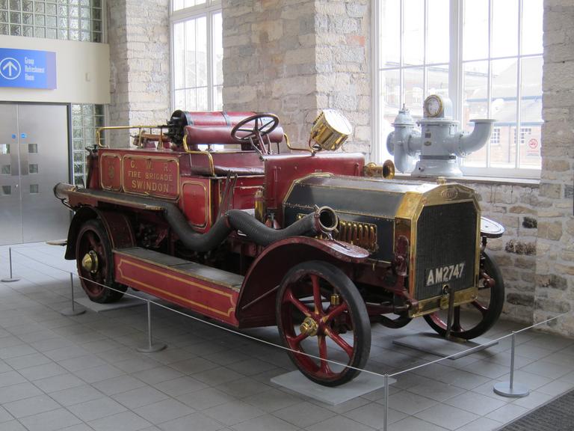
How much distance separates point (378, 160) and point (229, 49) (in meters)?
2.32

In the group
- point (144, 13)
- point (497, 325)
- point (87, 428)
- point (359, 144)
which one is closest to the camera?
point (87, 428)

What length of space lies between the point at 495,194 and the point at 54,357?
3760mm

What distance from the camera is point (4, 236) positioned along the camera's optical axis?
9.84m

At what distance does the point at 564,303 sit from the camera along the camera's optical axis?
17.0ft

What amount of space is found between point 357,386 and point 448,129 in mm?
2819

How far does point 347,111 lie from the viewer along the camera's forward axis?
7082mm

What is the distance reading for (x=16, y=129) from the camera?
32.4ft

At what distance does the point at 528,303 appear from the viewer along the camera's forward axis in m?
5.56

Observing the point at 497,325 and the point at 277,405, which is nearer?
the point at 277,405

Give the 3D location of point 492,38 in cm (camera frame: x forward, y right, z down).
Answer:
(609, 188, -161)

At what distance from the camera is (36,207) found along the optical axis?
10.1 meters

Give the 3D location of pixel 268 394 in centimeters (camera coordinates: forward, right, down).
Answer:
(405, -11, 108)

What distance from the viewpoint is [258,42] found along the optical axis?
7633 mm

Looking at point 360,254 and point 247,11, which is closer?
point 360,254

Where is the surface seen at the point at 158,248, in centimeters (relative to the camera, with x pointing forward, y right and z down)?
(619, -119, 31)

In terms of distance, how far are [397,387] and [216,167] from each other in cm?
223

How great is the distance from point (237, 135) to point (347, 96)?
1759mm

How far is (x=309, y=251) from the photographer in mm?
4336

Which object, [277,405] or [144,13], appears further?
[144,13]

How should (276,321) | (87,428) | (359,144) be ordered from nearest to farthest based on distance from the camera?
(87,428), (276,321), (359,144)

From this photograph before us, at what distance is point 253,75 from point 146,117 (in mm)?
3215

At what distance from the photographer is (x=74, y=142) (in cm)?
1048
